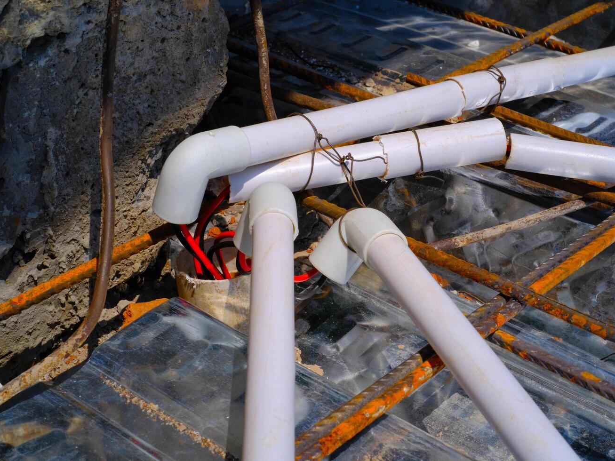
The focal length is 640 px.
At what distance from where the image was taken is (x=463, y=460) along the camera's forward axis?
71.6 inches

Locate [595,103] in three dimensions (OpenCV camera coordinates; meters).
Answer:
(1.72, -0.75, 3.80)

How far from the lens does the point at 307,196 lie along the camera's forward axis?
259cm

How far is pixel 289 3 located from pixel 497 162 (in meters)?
2.46

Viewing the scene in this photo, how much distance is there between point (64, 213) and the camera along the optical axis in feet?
8.85

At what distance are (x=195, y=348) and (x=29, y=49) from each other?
1.21 metres

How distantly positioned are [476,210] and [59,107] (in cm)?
192

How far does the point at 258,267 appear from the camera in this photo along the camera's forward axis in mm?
1885

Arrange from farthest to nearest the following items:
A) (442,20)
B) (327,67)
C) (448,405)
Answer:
1. (442,20)
2. (327,67)
3. (448,405)

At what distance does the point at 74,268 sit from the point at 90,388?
47 cm

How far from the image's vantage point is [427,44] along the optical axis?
4.35m

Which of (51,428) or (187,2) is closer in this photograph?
(51,428)

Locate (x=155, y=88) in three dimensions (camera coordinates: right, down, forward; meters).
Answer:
(-0.67, -0.63, 2.86)

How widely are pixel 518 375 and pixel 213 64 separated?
77.1 inches

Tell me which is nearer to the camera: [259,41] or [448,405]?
[448,405]

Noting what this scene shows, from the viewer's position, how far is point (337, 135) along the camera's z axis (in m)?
2.47

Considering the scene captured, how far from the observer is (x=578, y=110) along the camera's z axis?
366 cm

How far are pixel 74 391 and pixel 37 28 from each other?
1.25 metres

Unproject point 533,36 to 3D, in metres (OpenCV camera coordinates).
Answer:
(1.35, -1.15, 3.81)

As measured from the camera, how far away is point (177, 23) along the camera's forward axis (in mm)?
2827

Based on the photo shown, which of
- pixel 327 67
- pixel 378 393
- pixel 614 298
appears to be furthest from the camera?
pixel 327 67

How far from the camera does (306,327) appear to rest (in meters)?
2.57

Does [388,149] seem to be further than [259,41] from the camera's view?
No
